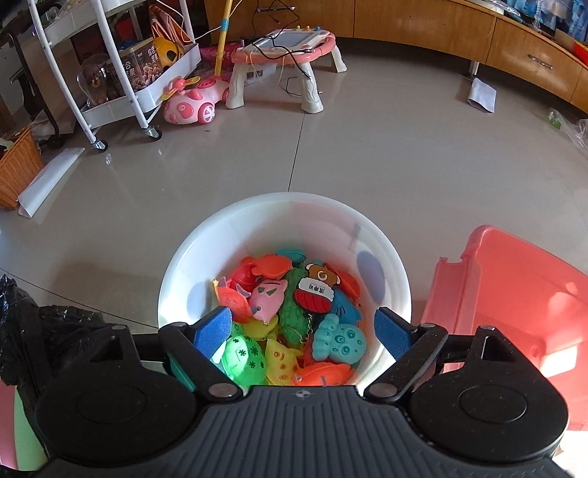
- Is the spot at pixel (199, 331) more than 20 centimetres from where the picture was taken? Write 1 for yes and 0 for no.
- 0
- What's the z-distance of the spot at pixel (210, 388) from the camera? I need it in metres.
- Approximately 0.060 metres.
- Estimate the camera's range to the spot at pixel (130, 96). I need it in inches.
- About 19.2 inches.
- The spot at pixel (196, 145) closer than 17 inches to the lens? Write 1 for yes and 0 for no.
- 0
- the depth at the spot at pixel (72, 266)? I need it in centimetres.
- 42.0 centimetres or so.
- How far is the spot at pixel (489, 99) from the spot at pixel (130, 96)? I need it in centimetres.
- roughly 111.4 centimetres
